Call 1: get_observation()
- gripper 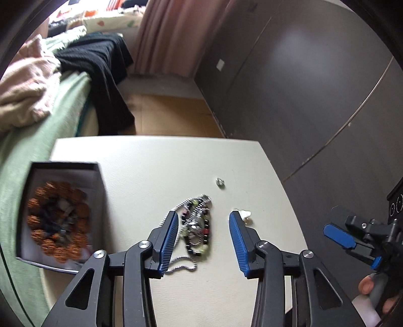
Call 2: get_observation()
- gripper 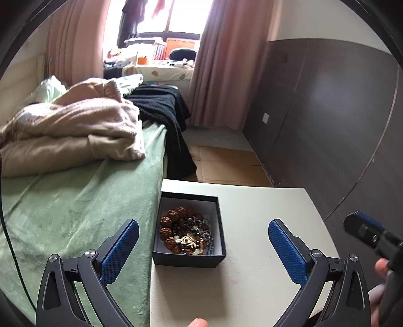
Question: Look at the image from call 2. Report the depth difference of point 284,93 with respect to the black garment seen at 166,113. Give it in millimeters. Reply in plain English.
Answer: by 314 mm

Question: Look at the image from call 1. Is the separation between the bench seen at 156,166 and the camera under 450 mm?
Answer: yes

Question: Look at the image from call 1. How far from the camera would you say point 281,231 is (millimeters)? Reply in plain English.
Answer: Looks like 237 mm.

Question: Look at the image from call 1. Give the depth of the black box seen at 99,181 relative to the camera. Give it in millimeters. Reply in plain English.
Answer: The camera is 140 mm from the black box seen at 99,181.

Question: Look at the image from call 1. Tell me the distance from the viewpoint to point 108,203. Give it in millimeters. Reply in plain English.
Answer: Around 169 mm.

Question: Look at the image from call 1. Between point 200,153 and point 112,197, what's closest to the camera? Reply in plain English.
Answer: Point 112,197.

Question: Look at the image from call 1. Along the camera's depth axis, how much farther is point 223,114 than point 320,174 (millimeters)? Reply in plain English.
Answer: Around 562 mm deeper.

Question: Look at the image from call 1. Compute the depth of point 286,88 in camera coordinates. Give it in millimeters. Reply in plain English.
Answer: About 567 mm.

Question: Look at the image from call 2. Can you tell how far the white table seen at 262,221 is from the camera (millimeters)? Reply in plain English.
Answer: I'd say 315 mm.

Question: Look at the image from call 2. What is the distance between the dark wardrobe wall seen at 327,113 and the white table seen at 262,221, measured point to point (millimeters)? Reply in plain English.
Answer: 754 mm

